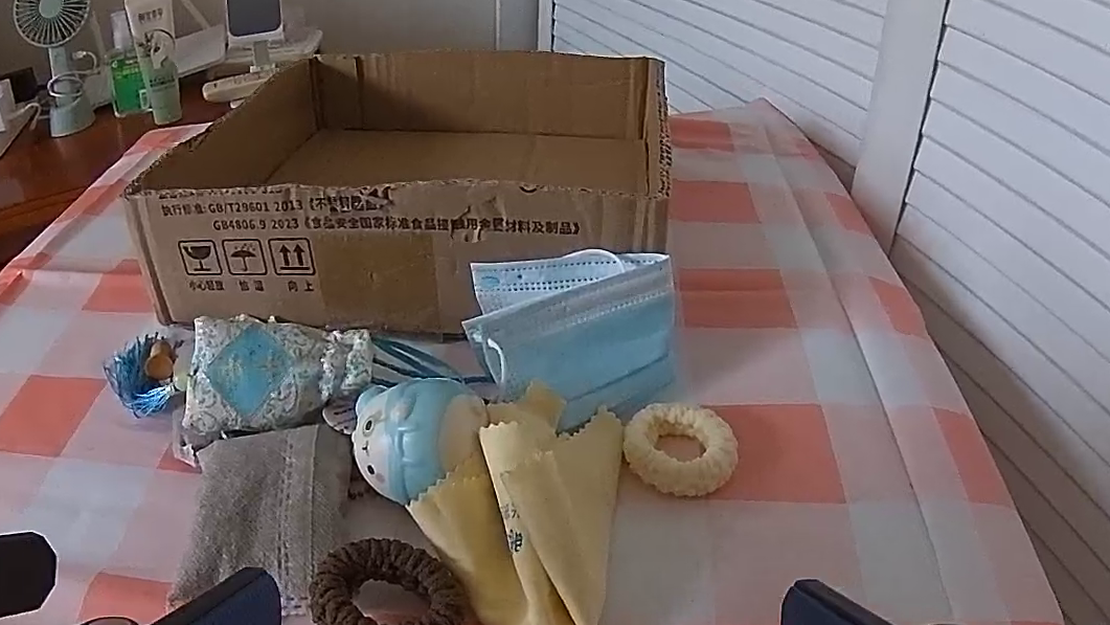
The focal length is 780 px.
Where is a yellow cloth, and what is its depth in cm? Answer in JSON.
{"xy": [521, 520], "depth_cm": 23.7}
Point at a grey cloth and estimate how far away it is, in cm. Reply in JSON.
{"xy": [272, 492], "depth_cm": 26.2}
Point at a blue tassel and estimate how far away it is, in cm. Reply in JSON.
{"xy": [138, 393], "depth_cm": 33.0}
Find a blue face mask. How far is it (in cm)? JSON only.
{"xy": [586, 327], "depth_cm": 30.0}
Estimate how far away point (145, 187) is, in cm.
34.0
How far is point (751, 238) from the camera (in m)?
0.430
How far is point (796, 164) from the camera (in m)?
0.518
